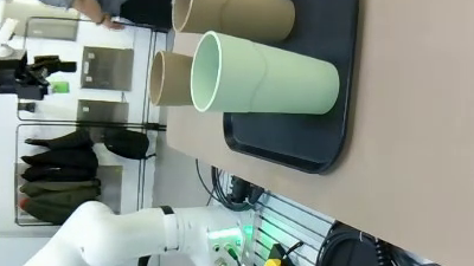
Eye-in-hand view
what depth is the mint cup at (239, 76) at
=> 42 cm.
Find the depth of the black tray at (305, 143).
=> 56 cm.
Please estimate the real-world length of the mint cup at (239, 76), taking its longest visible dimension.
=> 17 cm.
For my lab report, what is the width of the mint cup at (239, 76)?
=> 7 cm.
